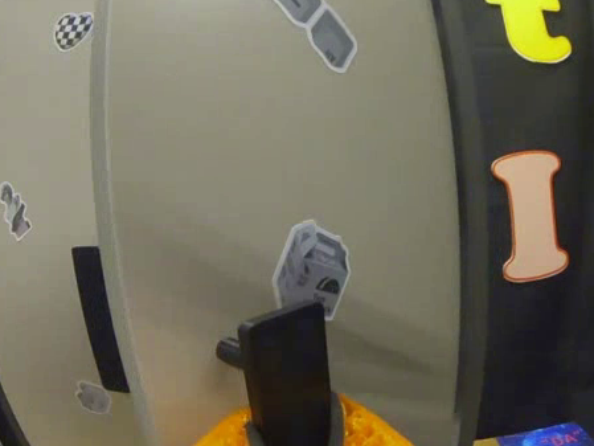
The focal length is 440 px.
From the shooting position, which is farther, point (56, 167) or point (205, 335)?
point (56, 167)

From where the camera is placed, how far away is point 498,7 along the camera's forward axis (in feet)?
2.671

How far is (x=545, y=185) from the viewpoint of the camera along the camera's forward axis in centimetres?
82.6

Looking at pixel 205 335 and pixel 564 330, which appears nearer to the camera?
pixel 205 335

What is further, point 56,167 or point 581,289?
point 581,289

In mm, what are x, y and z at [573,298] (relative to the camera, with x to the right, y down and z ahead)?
(661, 206, 842)

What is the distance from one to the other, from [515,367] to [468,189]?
82.8cm

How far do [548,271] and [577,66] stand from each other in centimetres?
57.1

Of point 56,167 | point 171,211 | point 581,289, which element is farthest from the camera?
point 581,289

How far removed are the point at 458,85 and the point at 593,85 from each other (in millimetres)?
841

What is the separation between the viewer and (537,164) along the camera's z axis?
0.825 metres

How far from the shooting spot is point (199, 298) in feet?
0.514

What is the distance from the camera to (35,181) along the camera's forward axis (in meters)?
0.346

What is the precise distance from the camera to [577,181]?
2.687 feet

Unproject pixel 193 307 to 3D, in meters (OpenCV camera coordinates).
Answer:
(-0.040, 0.037, 0.156)

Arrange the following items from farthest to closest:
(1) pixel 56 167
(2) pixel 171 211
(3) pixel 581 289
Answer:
(3) pixel 581 289 > (1) pixel 56 167 > (2) pixel 171 211

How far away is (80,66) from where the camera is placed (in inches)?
13.24

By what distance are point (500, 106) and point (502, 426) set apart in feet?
2.945

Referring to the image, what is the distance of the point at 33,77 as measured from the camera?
0.345 m

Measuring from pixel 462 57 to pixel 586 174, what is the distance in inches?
30.47

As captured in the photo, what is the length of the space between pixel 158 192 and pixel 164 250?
25mm

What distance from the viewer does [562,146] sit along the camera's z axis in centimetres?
81.7

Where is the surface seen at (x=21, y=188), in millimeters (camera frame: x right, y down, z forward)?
(-268, -37, 347)
